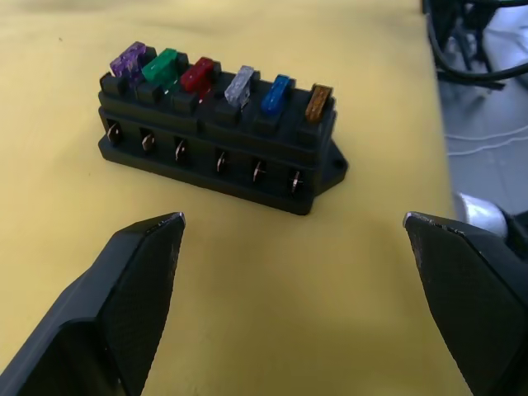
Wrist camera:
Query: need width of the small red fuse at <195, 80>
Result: 1.1 centimeters
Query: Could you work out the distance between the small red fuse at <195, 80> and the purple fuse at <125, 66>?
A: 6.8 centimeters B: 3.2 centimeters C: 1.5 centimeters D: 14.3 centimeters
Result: B
